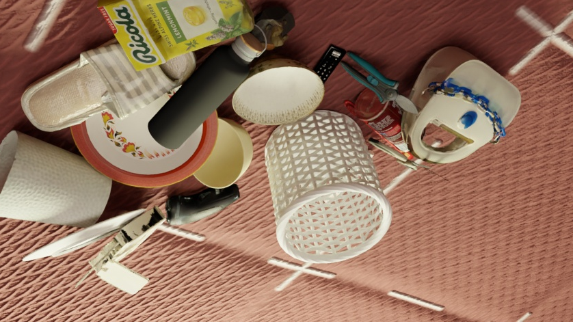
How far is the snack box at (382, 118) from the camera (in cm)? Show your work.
Edges: (346, 101), (410, 156)
Actual span parallel to the image plane ~ 14.6 cm
Span in the image = sqrt((410 - 346)**2 + (156 - 101)**2) = 84 px
Focal length ~ 630 px
Distance from the camera = focal length * actual span / span in the image = 630 * 14.6 / 84 = 109.5 cm
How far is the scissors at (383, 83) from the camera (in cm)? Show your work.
Edges: (341, 61), (417, 113)
Actual span parallel to the image plane ~ 15.0 cm
Span in the image = sqrt((417 - 341)**2 + (113 - 61)**2) = 92 px
Distance from the camera = focal length * actual span / span in the image = 630 * 15.0 / 92 = 102.7 cm
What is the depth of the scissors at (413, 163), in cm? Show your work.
Edges: (368, 138), (448, 181)
Actual span parallel to the image plane ~ 16.4 cm
Span in the image = sqrt((448 - 368)**2 + (181 - 138)**2) = 91 px
Distance from the camera = focal length * actual span / span in the image = 630 * 16.4 / 91 = 113.5 cm
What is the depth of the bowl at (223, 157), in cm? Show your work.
Edges: (240, 124), (212, 188)
Actual span parallel to the image plane ~ 11.6 cm
Span in the image = sqrt((240 - 212)**2 + (188 - 124)**2) = 70 px
Distance from the camera = focal length * actual span / span in the image = 630 * 11.6 / 70 = 104.4 cm
